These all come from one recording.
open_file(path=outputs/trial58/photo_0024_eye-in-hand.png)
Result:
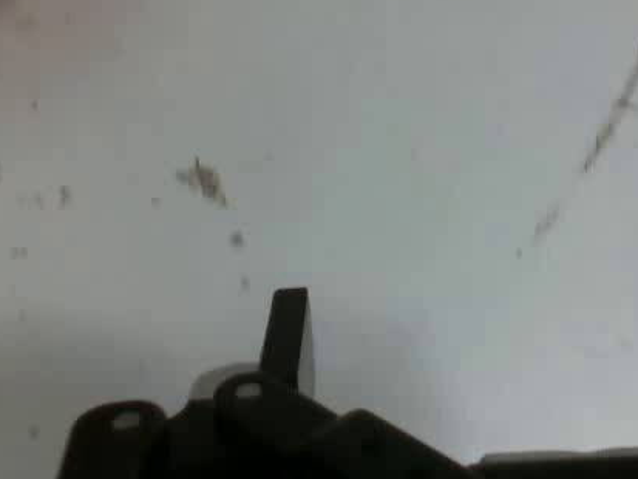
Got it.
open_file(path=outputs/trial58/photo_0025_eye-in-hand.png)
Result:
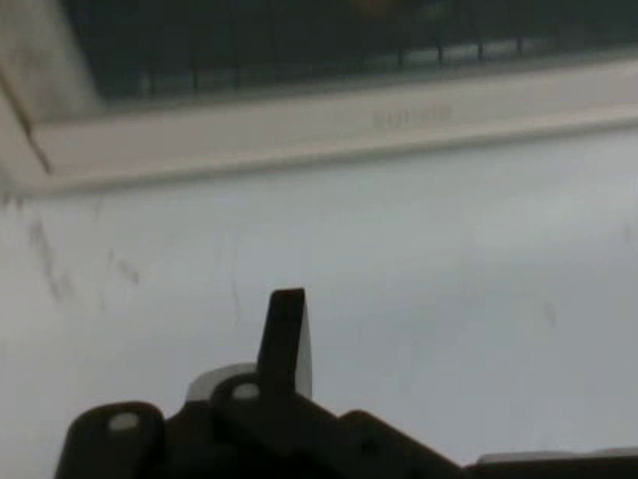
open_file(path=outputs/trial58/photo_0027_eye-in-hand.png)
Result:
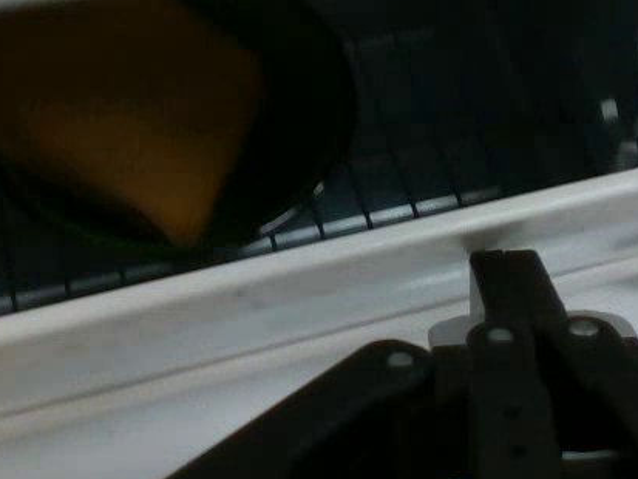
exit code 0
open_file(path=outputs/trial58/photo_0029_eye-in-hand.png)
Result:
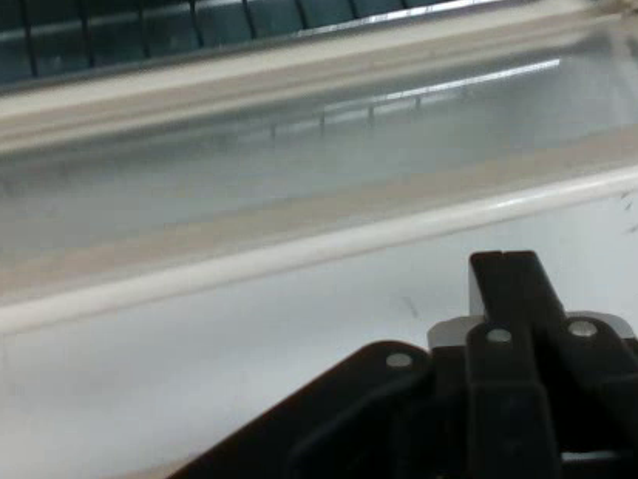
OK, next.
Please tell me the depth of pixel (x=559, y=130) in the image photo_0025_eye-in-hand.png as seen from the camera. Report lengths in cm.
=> 52.9 cm
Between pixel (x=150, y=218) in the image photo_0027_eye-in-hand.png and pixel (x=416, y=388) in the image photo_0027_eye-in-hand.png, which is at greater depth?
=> Pixel (x=150, y=218) in the image photo_0027_eye-in-hand.png
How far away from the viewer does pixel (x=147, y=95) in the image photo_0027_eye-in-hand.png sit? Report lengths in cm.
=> 38.9 cm
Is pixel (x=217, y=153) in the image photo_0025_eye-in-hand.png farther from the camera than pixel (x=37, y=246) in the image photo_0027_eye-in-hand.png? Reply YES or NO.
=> YES
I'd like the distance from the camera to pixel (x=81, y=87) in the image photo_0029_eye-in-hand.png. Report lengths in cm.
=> 40.0 cm
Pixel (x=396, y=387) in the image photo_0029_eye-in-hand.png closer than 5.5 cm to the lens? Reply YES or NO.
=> NO
